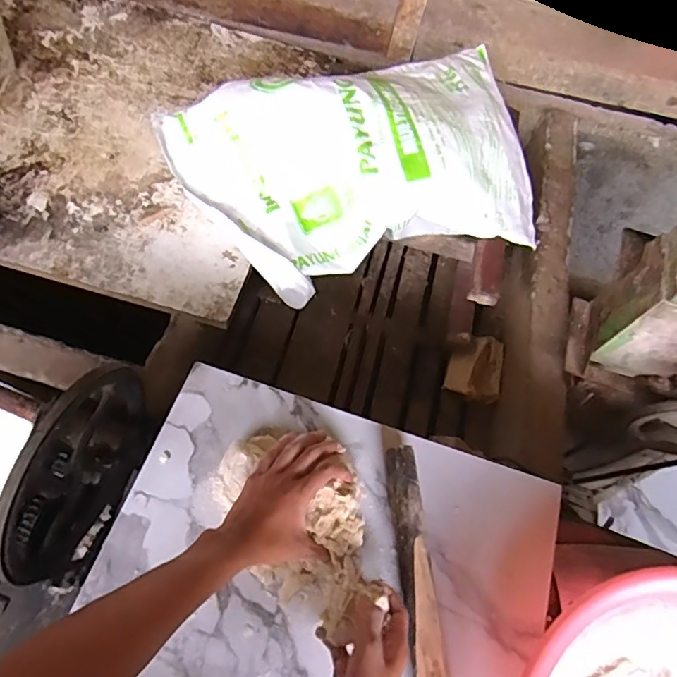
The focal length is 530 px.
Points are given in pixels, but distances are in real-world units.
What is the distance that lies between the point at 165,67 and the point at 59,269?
567 mm

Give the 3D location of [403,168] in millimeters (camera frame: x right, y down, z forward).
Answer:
(112, -297, 930)

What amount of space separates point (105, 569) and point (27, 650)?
25.1cm

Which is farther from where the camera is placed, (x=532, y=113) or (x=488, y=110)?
(x=532, y=113)

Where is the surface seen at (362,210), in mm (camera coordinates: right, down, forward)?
(43, -227, 947)

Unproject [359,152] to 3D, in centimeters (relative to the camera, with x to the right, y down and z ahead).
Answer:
(3.6, -32.2, 92.5)

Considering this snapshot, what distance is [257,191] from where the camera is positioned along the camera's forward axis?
3.243 feet

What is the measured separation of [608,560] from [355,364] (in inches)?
24.26

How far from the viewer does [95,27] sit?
1.250 m

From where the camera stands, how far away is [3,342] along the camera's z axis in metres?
0.920

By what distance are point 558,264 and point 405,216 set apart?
1.164 ft

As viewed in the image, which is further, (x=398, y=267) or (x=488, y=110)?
(x=398, y=267)

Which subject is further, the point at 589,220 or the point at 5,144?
the point at 589,220

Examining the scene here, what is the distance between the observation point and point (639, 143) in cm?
136.8

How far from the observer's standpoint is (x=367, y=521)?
630mm

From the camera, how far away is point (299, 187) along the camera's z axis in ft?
3.268

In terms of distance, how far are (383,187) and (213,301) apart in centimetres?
36.6

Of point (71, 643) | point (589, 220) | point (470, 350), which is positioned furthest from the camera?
point (589, 220)

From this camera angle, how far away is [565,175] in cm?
120.1

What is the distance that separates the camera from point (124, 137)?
1120 millimetres

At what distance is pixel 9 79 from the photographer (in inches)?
45.37

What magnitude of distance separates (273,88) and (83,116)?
0.456m

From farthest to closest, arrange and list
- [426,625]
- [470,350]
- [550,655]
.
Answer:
[470,350]
[426,625]
[550,655]
